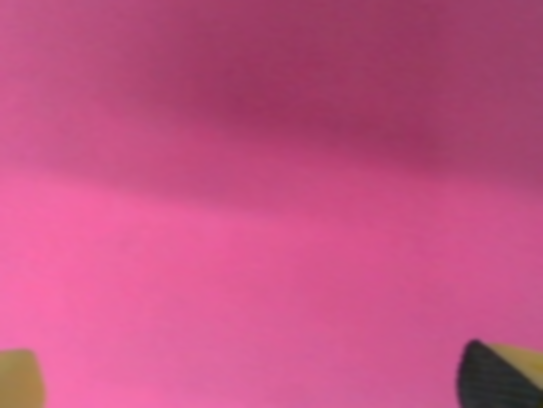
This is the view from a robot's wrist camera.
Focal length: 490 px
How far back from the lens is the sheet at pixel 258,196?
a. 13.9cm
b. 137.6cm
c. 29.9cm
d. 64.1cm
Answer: a. 13.9cm
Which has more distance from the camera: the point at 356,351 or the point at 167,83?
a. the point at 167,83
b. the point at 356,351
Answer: b. the point at 356,351
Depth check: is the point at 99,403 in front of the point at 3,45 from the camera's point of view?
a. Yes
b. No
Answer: b. No
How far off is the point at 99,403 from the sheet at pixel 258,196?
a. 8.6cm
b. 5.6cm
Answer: a. 8.6cm
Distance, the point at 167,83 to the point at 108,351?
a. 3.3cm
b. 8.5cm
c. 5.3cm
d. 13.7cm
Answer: b. 8.5cm
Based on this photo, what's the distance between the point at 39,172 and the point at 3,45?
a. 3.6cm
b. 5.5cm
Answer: a. 3.6cm
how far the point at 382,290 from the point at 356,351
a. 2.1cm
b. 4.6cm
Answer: a. 2.1cm
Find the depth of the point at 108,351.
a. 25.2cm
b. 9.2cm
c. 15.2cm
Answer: c. 15.2cm
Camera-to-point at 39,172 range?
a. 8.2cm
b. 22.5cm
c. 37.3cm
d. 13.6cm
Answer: d. 13.6cm
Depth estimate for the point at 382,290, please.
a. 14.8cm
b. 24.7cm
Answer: a. 14.8cm
